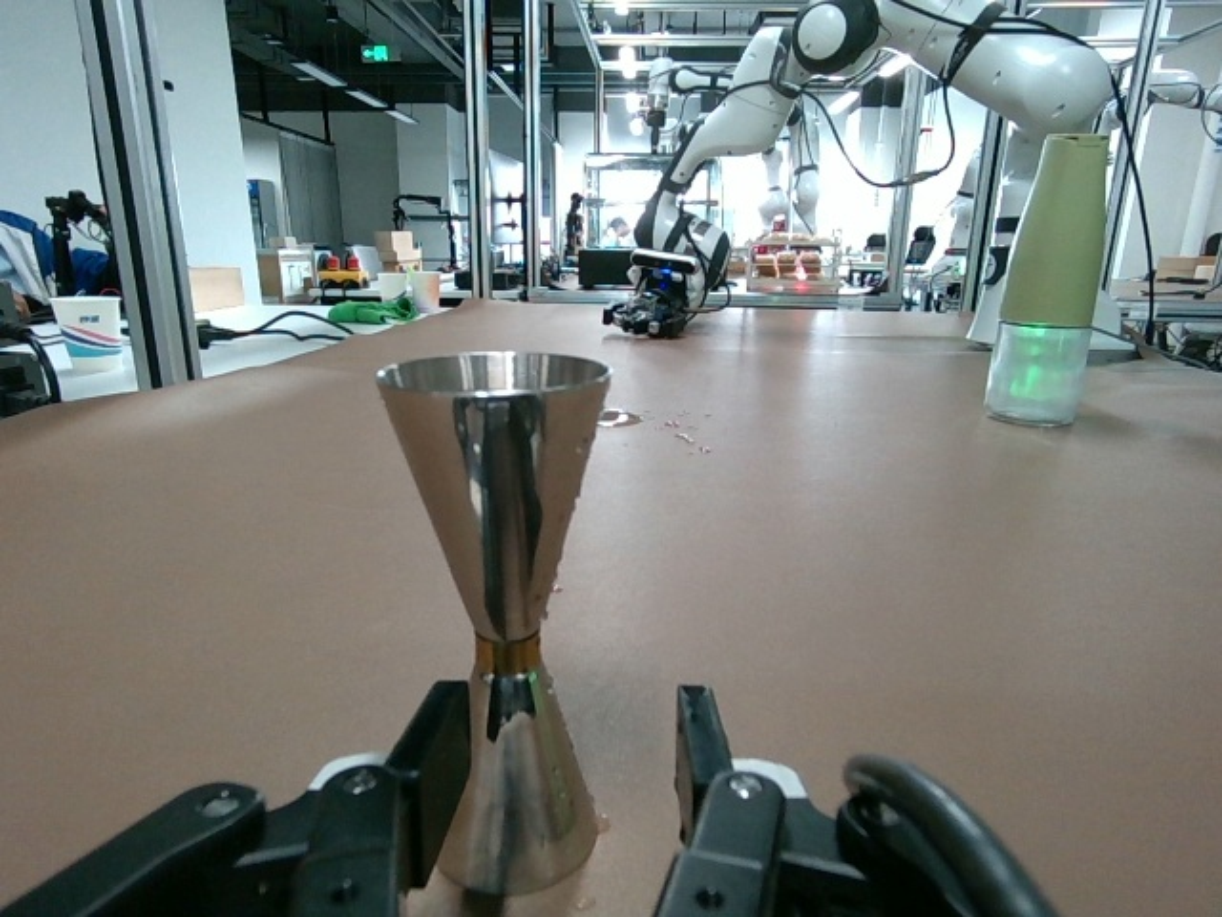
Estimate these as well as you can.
Operator: To crop this photo so the tall pale-green bottle @ (1037, 371) stays in but the metal jigger is cut off, which side should I trim from, right or left?
Robot: Left
Operator: If a push sent the metal jigger sliding toward the cup, which direction would it head from the camera's viewpoint, left or right?
Robot: Left
Operator: If something is placed just right of the tall pale-green bottle @ (1037, 371) in the picture, is it on the side of the tall pale-green bottle @ (1037, 371) that faces the cup?
Robot: No
